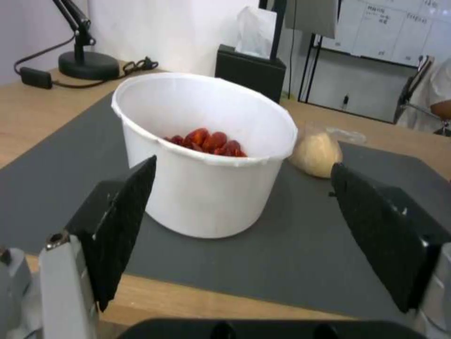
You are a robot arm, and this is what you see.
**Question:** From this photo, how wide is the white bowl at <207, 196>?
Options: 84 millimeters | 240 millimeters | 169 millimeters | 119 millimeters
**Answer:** 169 millimeters

